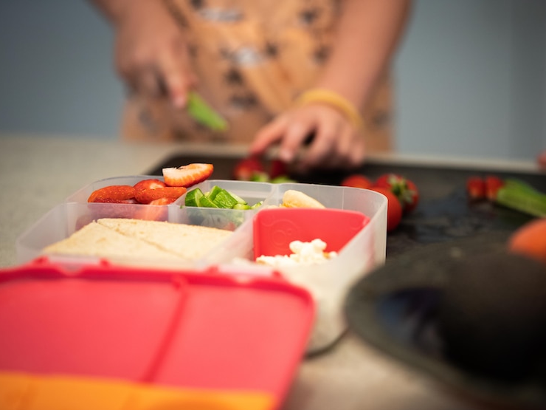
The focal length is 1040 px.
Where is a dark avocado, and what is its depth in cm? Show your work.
Position in the image: (500, 315)
Opposite edges: (491, 377), (509, 253)
Apparent size = sqrt((509 - 491)**2 + (377 - 253)**2) = 125 px
Actual size ~ 6.5 cm
Distance = focal length * actual size / apparent size = 1040 * 6.5 / 125 = 54.1 cm
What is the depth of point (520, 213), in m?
0.963
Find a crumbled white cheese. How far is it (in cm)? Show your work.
Position in the image: (299, 254)
Opposite edges: (255, 261), (336, 251)
Apparent size = sqrt((336 - 255)**2 + (261 - 251)**2) = 82 px
Actual size ~ 5.6 cm
Distance = focal length * actual size / apparent size = 1040 * 5.6 / 82 = 71.0 cm
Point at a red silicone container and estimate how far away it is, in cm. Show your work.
Position in the image: (303, 229)
Opposite edges: (253, 233), (370, 221)
Apparent size = sqrt((370 - 253)**2 + (233 - 221)**2) = 118 px
Actual size ~ 8.3 cm
Distance = focal length * actual size / apparent size = 1040 * 8.3 / 118 = 73.2 cm
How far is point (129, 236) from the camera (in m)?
0.712
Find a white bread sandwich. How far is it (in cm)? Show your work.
Position in the image: (140, 241)
Opposite edges: (43, 250), (232, 233)
Apparent size = sqrt((232 - 43)**2 + (250 - 233)**2) = 190 px
Actual size ~ 12.8 cm
Distance = focal length * actual size / apparent size = 1040 * 12.8 / 190 = 70.1 cm
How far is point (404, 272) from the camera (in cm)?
58.6
